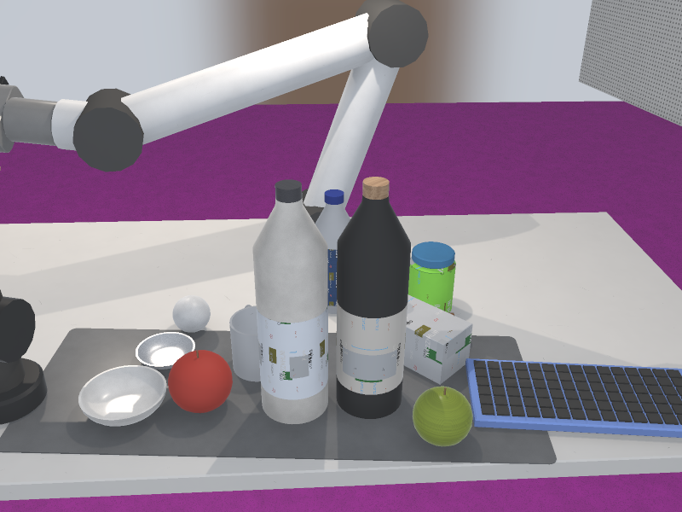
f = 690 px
The z-distance from the camera to the spot at pixel <474, 408> is 89.2 cm.
The z-distance from the camera to the spot at pixel <295, 256> is 77.3 cm.
The z-distance from the camera to the jar near <432, 274> is 105.5 cm.
The z-distance from the camera to the bowl near <164, 349> is 101.5 cm.
The z-distance from the camera to the spot at pixel <69, 322> is 108.6 cm.
The z-distance from the camera to the bottle near <372, 305> is 81.0 cm.
